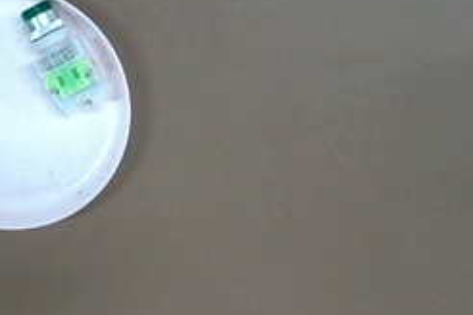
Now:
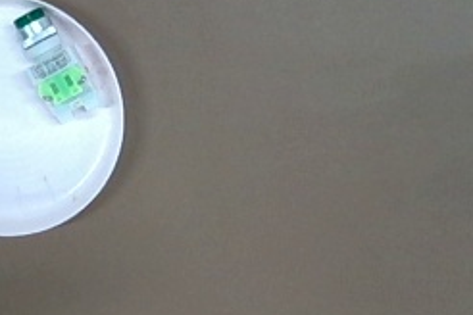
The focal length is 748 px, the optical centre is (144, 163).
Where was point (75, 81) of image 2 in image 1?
[82, 74]
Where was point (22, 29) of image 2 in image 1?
[29, 22]
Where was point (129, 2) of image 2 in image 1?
out of view
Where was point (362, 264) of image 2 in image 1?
[368, 260]
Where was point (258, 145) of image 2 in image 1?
[265, 140]
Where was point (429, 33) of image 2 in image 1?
[438, 29]
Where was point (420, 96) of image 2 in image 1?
[428, 93]
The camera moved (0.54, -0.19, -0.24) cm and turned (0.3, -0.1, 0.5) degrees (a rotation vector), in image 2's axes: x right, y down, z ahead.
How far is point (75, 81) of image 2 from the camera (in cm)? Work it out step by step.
Match in image 1: (82, 74)
Lens distortion: small
With the camera's turn undone = (82, 74) rotated by (-0.3, 0.1, -0.5) degrees = (83, 79)
Disparity in x = 83 - 75 = 8 px, too small to triangulate
Depth: about 53.9 cm
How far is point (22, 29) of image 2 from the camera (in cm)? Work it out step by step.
Match in image 1: (29, 22)
Lens distortion: small
With the camera's turn undone = (29, 22) rotated by (-0.3, 0.1, -0.5) degrees = (29, 27)
Disparity in x = 29 - 22 = 7 px, too small to triangulate
Depth: about 53.6 cm
